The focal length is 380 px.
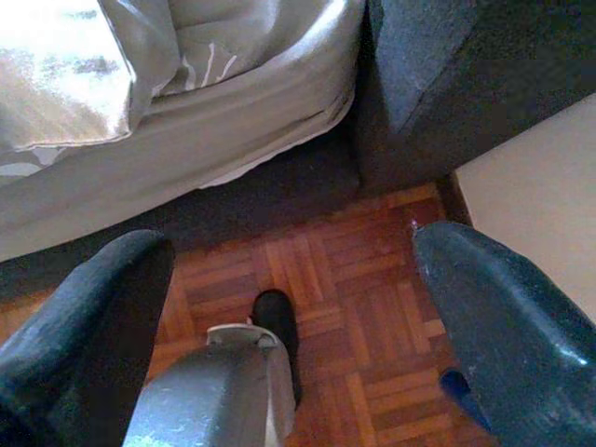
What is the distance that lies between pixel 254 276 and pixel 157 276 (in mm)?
590

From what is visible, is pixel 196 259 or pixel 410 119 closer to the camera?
pixel 410 119

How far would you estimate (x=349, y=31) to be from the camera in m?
0.258

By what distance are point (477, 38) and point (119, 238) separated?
0.175m

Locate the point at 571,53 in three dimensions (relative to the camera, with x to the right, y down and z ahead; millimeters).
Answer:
(158, -95, 216)

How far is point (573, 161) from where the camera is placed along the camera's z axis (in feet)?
1.230

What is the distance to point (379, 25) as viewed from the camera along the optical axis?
250 millimetres

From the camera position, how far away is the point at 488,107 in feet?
0.926

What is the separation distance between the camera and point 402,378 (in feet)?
2.153

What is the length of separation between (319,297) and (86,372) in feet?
2.047

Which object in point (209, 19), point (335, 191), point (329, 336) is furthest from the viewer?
point (329, 336)

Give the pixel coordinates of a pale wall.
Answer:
(540, 186)

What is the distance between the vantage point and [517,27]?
0.170 metres

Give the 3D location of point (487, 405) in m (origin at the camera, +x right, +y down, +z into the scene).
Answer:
(0.038, 0.037, 0.075)

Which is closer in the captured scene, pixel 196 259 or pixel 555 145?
pixel 555 145

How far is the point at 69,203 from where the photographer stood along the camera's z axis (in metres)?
0.299

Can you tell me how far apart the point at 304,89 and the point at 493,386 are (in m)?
0.253

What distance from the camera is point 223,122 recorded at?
0.275 metres
